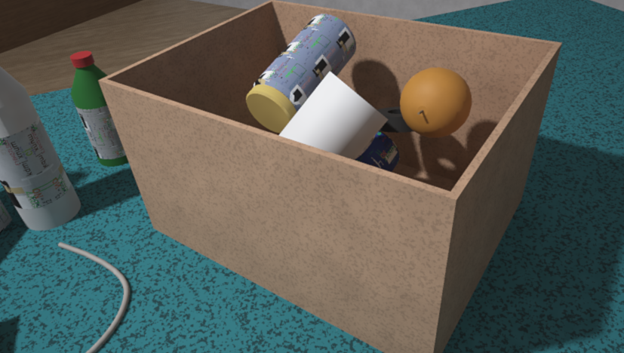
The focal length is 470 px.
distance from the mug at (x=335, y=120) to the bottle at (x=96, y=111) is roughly 43.4cm
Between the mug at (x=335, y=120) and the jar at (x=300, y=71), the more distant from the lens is the jar.
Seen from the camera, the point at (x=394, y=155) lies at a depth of 57.7cm.
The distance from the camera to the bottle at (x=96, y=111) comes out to 70.8cm.
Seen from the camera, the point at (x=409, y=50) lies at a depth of 60.4cm.
